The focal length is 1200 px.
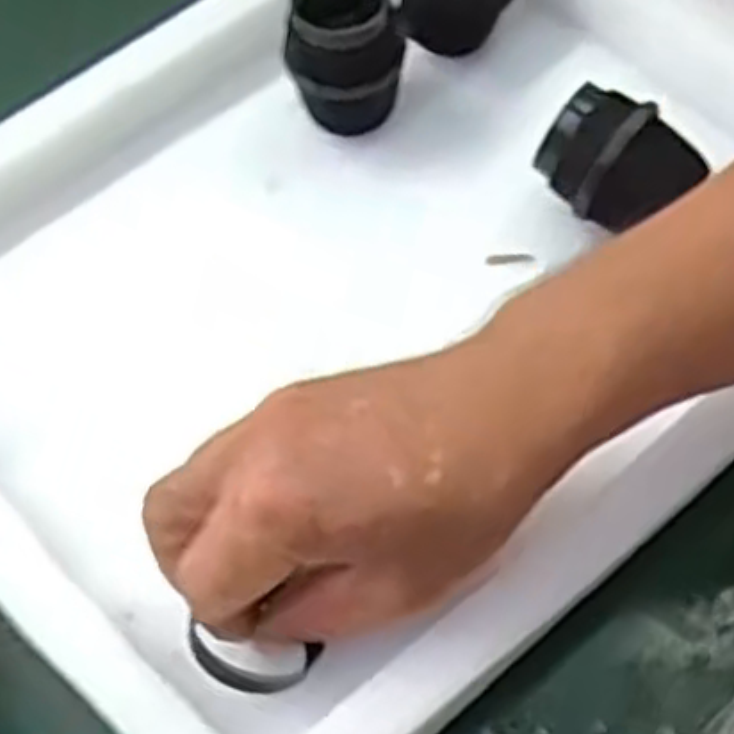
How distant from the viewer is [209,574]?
351mm

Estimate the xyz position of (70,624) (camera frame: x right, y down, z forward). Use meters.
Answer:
(-0.094, 0.082, 0.378)

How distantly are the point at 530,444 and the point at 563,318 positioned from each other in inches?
1.54

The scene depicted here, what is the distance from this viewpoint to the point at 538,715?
0.39 m

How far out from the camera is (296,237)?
49.3 centimetres

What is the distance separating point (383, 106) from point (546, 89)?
0.07m

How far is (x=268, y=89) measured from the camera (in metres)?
0.51

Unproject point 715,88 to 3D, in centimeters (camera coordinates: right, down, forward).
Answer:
(14.6, -11.6, 50.6)

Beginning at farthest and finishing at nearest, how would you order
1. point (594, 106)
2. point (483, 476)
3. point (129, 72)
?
point (129, 72) → point (594, 106) → point (483, 476)

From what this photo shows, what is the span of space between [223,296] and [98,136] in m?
0.08

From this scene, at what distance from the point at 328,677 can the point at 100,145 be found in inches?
9.41

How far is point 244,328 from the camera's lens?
0.48 m

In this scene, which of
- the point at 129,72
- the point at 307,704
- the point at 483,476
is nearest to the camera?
the point at 483,476

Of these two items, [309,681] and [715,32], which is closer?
[309,681]

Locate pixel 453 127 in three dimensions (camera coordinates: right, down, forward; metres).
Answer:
(0.036, -0.100, 0.508)

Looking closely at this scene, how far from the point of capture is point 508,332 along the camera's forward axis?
1.179 feet

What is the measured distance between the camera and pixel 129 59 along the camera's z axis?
0.50 m

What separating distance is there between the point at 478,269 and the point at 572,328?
0.14m

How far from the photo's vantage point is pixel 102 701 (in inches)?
14.35

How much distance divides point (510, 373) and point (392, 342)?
0.13 meters

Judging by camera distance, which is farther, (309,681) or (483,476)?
(309,681)

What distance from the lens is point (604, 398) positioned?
1.106 feet

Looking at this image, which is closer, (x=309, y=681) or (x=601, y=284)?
(x=601, y=284)
